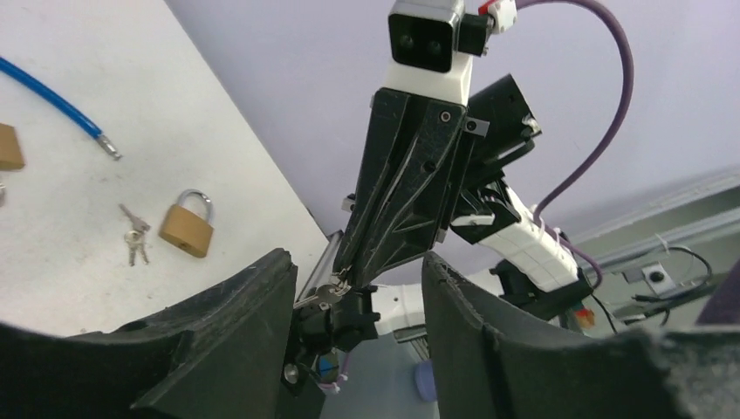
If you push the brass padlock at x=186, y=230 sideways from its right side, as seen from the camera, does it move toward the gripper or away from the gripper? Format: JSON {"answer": "away from the gripper"}
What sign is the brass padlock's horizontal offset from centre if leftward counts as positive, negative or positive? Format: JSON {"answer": "positive"}
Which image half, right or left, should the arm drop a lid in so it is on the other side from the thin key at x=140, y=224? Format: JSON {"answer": "right"}
